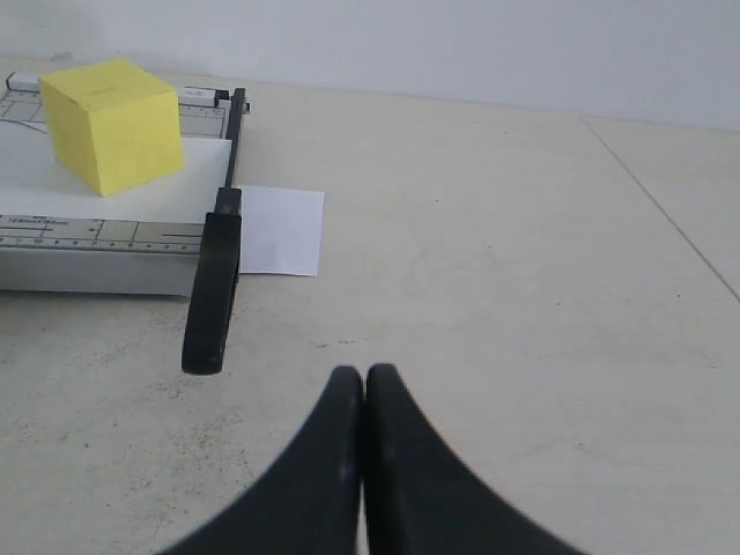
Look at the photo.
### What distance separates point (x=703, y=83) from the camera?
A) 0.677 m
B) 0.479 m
A

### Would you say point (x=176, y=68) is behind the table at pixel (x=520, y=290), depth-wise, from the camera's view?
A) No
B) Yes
B

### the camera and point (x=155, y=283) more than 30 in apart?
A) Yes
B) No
B

